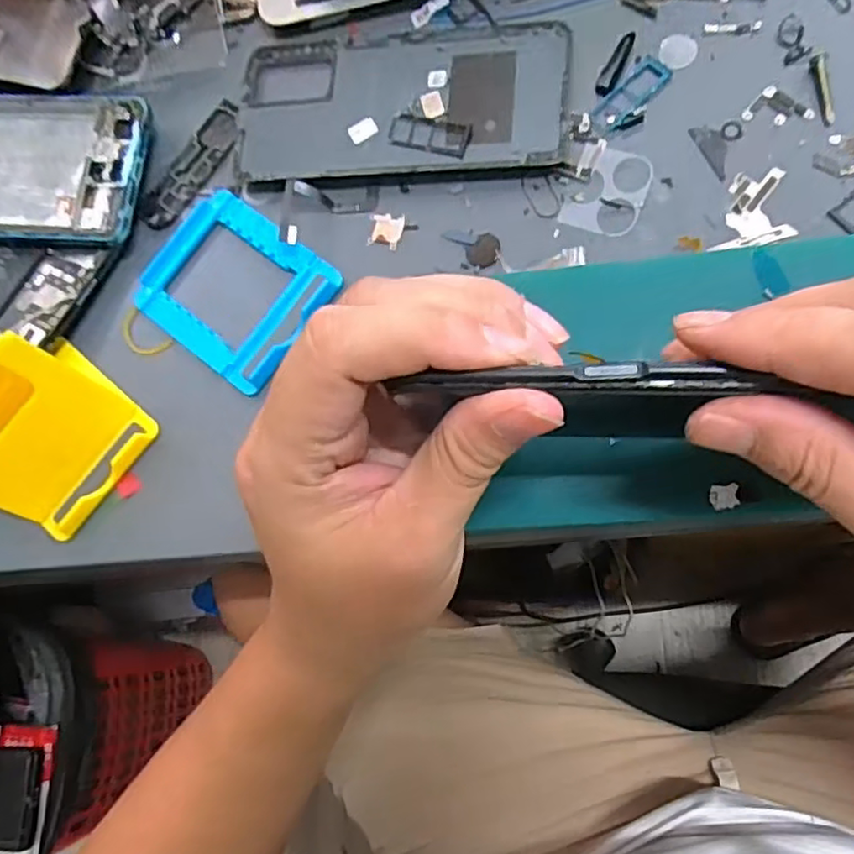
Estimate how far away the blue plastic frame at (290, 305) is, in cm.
30.5
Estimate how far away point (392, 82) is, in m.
0.299
